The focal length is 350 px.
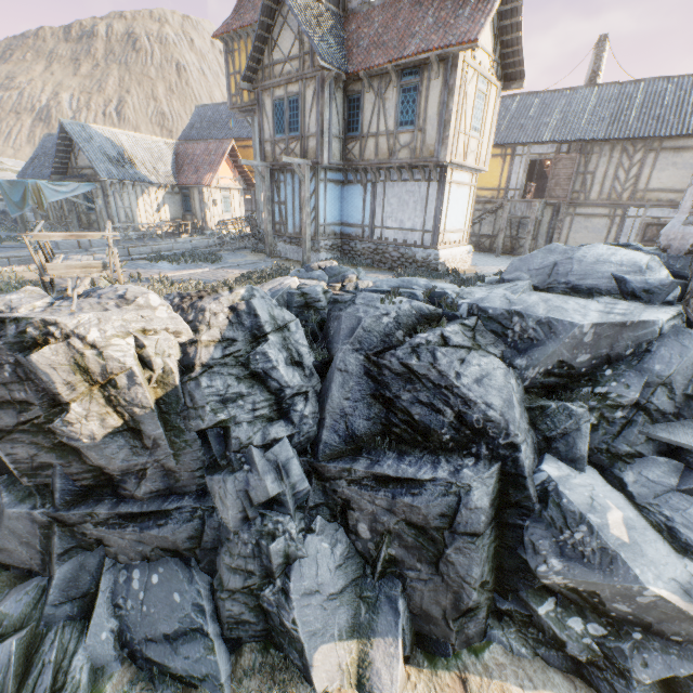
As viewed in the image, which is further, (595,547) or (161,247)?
(161,247)

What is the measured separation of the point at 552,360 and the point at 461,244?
7.81 metres

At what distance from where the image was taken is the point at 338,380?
873cm

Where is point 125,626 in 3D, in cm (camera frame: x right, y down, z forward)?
(-521, 659, 816)

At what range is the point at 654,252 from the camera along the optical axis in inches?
442

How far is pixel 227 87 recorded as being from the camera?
18.1m

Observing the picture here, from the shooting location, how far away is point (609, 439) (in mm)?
9820

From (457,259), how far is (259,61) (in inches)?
457

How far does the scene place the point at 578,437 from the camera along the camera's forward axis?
9188 mm

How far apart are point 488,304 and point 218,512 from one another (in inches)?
335

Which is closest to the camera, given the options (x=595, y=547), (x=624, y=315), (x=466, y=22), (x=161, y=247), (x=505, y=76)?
(x=595, y=547)

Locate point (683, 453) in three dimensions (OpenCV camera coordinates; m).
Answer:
(9.88, 3.12, 10.15)

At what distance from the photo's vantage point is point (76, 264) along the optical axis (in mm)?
8500

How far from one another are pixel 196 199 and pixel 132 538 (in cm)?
2283

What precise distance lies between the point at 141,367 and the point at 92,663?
22.2 feet

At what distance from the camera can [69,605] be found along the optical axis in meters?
8.24

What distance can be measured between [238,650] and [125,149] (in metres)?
27.0

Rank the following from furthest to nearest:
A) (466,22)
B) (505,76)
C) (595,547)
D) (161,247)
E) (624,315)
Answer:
1. (161,247)
2. (505,76)
3. (466,22)
4. (624,315)
5. (595,547)

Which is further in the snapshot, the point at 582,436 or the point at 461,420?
the point at 582,436

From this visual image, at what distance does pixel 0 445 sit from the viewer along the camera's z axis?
7887mm

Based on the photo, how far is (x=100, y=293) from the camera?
309 inches

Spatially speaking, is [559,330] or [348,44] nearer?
[559,330]

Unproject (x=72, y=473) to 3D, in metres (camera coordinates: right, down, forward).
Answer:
(-6.40, 2.97, 8.08)
